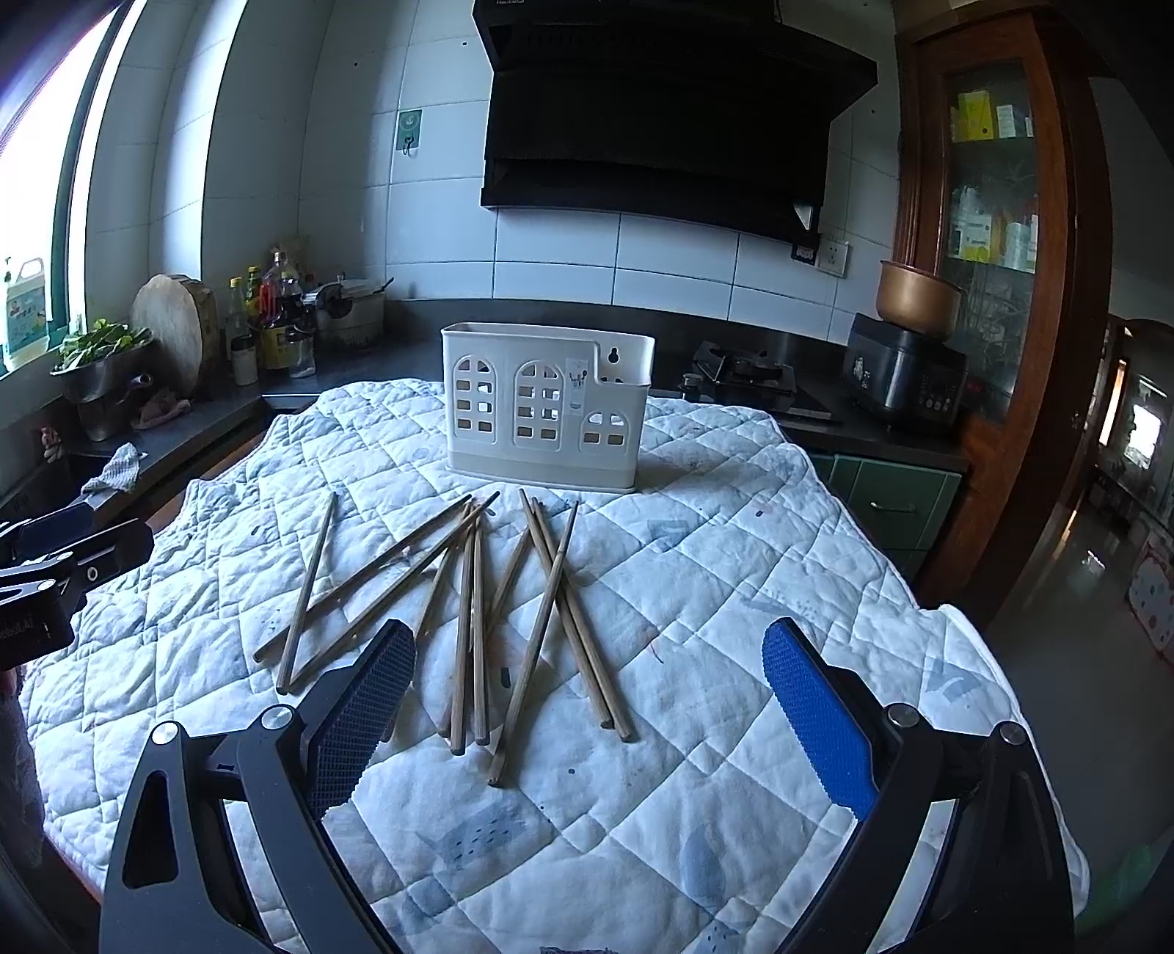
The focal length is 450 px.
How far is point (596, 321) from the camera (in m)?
1.146
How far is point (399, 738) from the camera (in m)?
0.191
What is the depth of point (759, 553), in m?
0.360
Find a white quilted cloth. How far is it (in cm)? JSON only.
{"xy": [698, 836], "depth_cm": 15.9}
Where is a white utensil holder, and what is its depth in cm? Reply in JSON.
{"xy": [544, 405], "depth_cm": 39.5}
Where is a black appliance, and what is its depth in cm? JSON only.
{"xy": [902, 376], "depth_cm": 76.4}
